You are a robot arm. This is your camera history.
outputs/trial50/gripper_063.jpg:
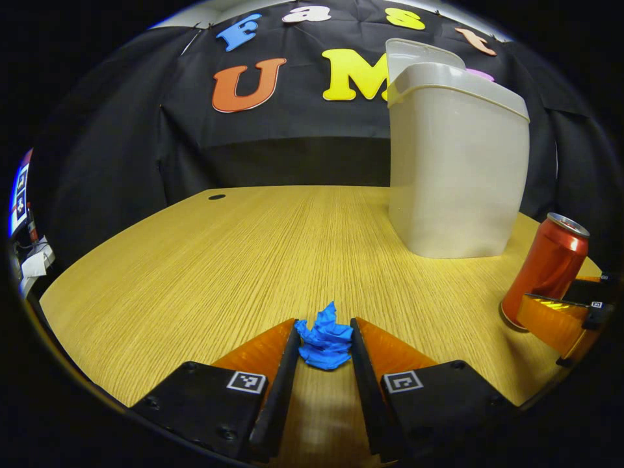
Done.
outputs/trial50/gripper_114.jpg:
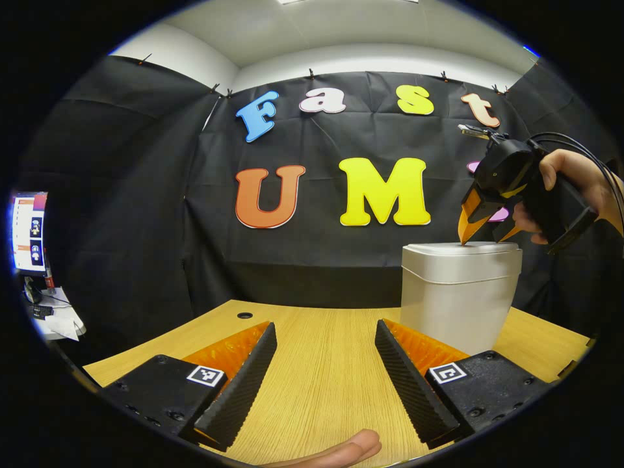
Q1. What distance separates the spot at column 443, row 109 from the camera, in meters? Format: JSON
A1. {"result_m": 0.661}

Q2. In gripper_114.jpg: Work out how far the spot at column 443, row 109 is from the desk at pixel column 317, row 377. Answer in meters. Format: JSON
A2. {"result_m": 1.198}

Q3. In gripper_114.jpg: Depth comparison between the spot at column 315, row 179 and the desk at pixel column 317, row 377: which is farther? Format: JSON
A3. {"result": "spot at column 315, row 179"}

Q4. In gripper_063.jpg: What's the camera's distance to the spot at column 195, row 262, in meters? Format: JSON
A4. {"result_m": 0.236}

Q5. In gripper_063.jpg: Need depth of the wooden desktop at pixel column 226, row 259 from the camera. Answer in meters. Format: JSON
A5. {"result_m": 0.242}

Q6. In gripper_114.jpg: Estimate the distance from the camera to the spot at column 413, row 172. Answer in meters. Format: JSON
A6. {"result_m": 0.682}

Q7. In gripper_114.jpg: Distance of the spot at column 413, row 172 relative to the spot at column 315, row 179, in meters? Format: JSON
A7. {"result_m": 0.378}

